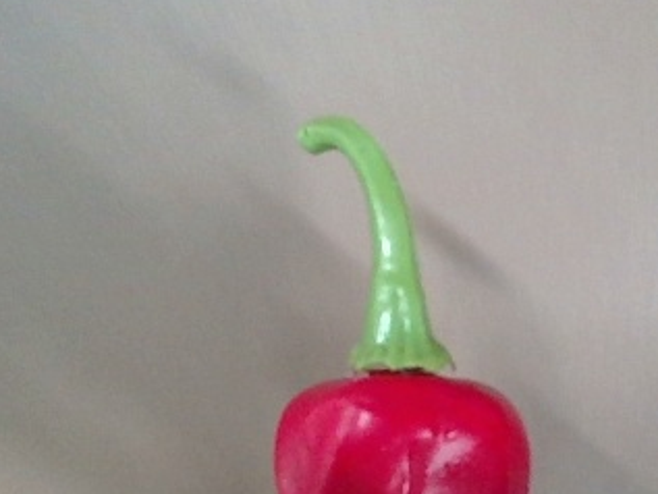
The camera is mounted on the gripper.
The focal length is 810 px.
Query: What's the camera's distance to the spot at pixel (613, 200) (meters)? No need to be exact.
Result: Roughly 0.20 m.
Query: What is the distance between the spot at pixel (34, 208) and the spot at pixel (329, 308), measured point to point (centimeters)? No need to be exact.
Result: Roughly 8 cm.
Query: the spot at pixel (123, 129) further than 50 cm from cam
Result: Nope.
